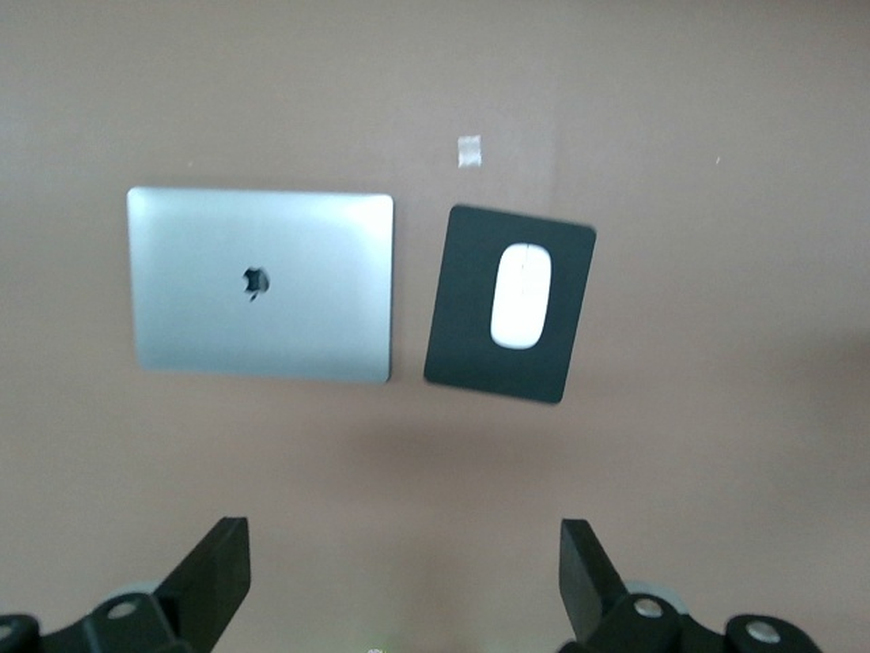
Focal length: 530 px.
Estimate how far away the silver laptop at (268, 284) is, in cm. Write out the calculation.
Physical size ~ 30.4 cm
Endpoints: (132, 280), (390, 289)
Size in the image = sqrt((390 - 132)**2 + (289 - 280)**2) = 258 px
Depth = focal length * physical size / size in the image = 530 * 30.4 / 258 = 62.4 cm
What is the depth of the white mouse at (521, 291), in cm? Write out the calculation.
Physical size ~ 12.0 cm
Endpoints: (515, 349), (527, 243)
Size in the image = sqrt((527 - 515)**2 + (349 - 243)**2) = 107 px
Depth = focal length * physical size / size in the image = 530 * 12.0 / 107 = 59.4 cm
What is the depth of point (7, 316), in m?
0.64
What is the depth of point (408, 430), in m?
0.63
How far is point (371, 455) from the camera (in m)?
0.64
